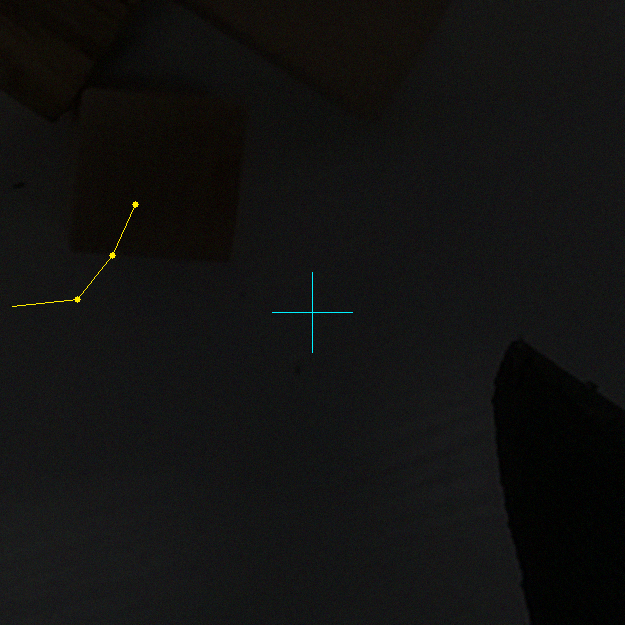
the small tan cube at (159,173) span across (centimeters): 3
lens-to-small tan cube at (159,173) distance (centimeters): 20
